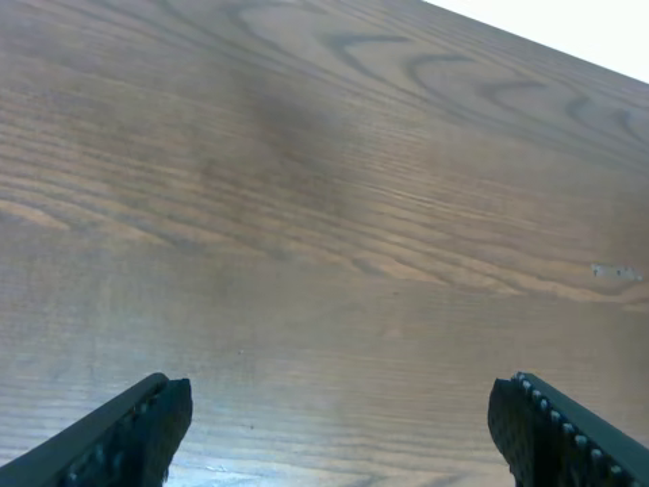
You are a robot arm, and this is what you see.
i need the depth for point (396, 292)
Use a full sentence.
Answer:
The camera is separated from point (396, 292) by 43.0 centimetres.
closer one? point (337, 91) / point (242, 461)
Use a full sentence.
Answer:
Checking point (337, 91) against point (242, 461), the one with less depth is point (242, 461).
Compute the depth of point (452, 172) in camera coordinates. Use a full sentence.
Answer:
Along the camera's viewing axis, point (452, 172) is 48.6 centimetres out.
